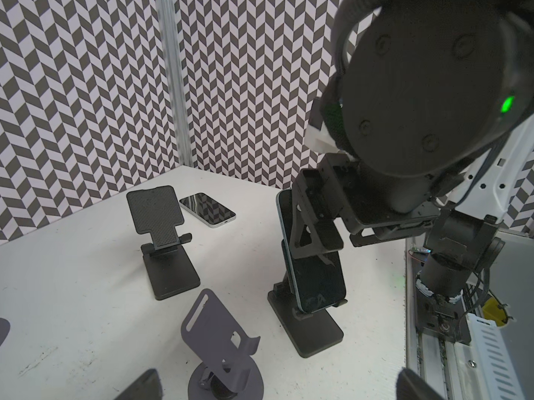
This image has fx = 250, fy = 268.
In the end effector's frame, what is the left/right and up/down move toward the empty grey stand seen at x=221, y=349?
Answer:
left by 44 mm; down by 120 mm
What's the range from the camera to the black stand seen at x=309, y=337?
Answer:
343 mm
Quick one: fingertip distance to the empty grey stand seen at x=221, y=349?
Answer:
167 mm
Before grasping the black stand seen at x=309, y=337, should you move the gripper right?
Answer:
yes
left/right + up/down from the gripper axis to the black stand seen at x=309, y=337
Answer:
right by 58 mm; down by 188 mm
